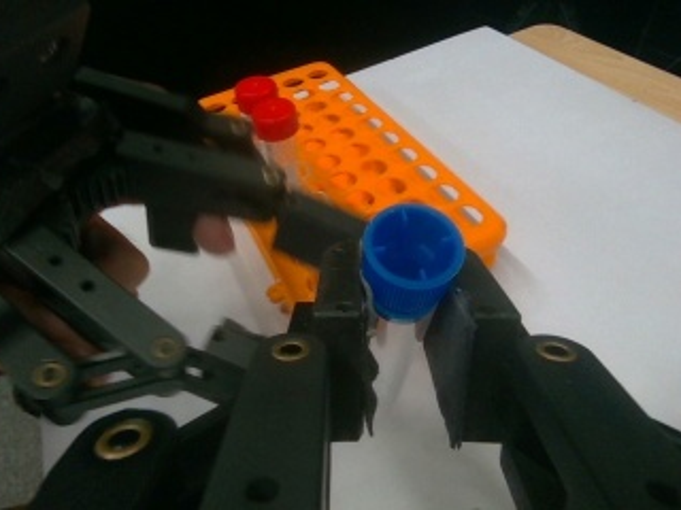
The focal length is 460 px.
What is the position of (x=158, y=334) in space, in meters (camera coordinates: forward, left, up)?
(0.108, 0.042, -0.019)

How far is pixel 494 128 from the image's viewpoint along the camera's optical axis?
1.283 ft

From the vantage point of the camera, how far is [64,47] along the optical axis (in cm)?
13.0

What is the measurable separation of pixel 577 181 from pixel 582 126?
2.87 inches

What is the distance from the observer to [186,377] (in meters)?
0.110

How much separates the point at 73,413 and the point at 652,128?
43.2 cm

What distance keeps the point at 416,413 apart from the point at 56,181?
0.190 metres

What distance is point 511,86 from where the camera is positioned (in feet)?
1.415

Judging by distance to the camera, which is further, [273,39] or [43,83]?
[273,39]

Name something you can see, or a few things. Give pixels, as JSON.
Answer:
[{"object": "blue cap", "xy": [413, 260]}]

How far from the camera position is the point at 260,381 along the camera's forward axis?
61 millimetres

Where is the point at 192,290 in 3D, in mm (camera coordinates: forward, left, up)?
(306, 97, -23)

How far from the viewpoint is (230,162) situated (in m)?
0.146

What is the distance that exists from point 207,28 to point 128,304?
838 millimetres

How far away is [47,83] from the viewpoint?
0.131 metres

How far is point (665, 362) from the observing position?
0.783 ft

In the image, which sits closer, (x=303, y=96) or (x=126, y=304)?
(x=126, y=304)

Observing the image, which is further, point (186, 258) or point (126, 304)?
point (186, 258)
